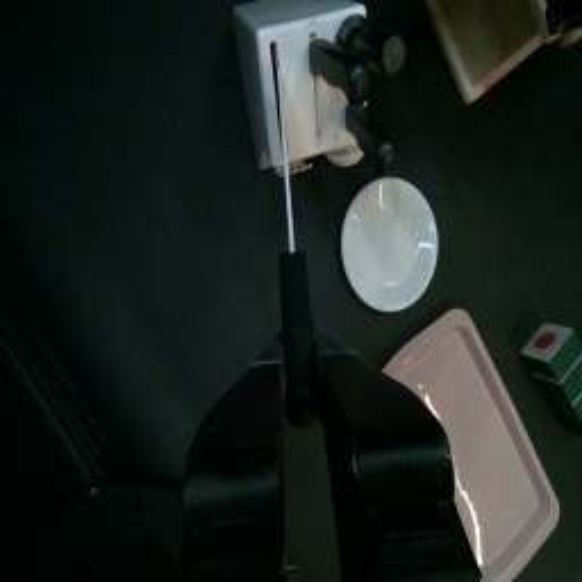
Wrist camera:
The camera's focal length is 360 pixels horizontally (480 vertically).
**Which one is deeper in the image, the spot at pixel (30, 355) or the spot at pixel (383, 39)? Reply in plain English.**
The spot at pixel (30, 355) is more distant.

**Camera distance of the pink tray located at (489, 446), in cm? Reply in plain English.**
Depth: 36.2 cm.

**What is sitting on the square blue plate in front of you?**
The plate is round and white, and it's empty.

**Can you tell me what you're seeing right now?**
I see my black gripper holding a dark-handled knife with its blade at a slot in a white knife block, with a white plate, a pink tray and a green-and-white block with a red dot nearby on a dark surface.

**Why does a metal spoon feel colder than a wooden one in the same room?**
Metal conducts heat away from your hand faster than wood does.

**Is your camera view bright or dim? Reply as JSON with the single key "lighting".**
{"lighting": "dim"}

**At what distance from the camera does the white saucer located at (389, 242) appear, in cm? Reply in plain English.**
Roughly 34.1 cm from the viewpoint.

